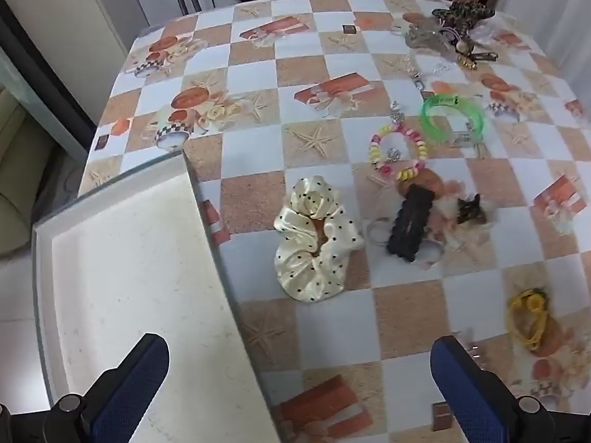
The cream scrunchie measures 6 centimetres across.
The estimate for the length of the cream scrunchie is 10 centimetres.
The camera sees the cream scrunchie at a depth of 26 centimetres.
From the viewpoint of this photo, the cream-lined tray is 29 centimetres away.
